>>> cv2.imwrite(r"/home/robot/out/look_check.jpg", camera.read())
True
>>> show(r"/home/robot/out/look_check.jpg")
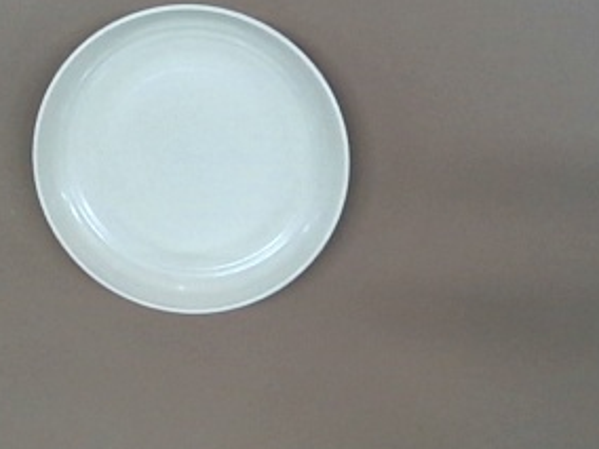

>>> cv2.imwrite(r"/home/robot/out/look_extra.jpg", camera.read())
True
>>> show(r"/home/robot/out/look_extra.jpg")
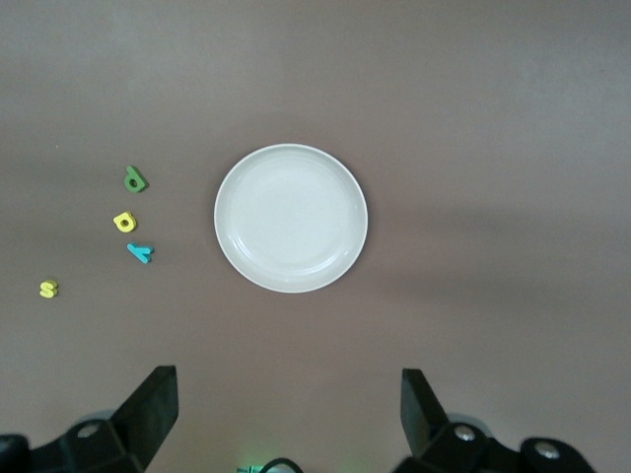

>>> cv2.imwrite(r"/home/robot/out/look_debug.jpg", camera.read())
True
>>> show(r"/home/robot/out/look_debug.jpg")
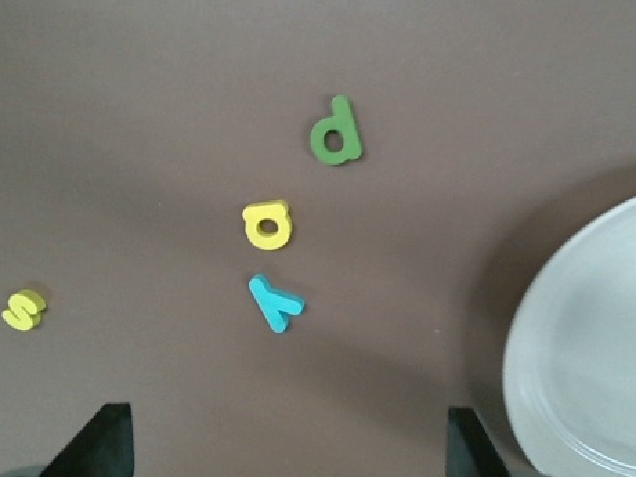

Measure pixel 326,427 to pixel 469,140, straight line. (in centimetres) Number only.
19.1
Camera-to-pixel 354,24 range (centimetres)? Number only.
26.0
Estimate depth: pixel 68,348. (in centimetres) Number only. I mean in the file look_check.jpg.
57.4
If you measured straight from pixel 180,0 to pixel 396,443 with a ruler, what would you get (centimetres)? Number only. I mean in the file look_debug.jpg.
27.8
